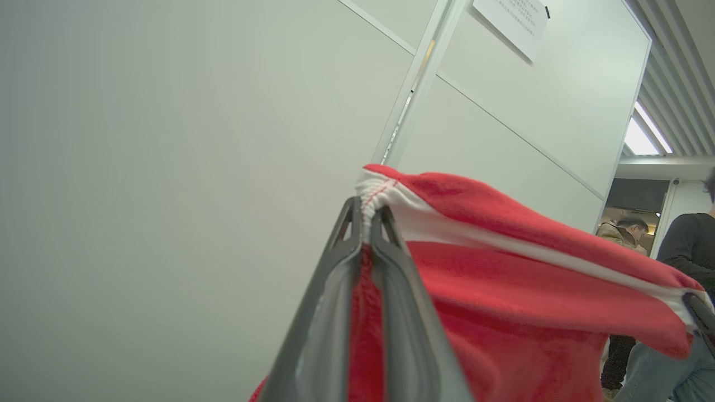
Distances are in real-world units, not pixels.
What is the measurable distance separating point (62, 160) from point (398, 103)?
0.581m

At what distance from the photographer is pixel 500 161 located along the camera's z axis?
72.7 cm

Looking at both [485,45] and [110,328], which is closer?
[110,328]

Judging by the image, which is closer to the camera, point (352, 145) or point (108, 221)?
point (108, 221)

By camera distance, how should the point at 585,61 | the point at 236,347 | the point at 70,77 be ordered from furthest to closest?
the point at 585,61
the point at 236,347
the point at 70,77

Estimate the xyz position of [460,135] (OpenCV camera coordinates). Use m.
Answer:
(0.249, -0.142, 0.657)

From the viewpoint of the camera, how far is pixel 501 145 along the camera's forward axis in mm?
719

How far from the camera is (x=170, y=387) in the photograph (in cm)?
49.4

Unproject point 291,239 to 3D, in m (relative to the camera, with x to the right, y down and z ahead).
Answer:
(-0.129, 0.091, 0.547)

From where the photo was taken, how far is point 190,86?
0.445 metres

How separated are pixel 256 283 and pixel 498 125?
0.683m

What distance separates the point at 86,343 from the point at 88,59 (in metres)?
0.448

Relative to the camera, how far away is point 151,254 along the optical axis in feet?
1.446

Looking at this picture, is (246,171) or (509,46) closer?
(246,171)

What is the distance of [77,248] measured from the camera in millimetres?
391

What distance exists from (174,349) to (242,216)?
0.883ft

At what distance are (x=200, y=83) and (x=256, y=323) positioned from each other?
17.92 inches

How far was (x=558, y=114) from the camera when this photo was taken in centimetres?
78.4

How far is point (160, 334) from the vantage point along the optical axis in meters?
0.468

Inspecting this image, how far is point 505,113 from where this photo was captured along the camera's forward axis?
2.302 ft

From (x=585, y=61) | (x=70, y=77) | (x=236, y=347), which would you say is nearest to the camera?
(x=70, y=77)

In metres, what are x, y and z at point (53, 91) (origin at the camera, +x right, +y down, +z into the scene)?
(-0.449, -0.153, 0.379)

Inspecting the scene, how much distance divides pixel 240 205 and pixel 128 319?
258mm
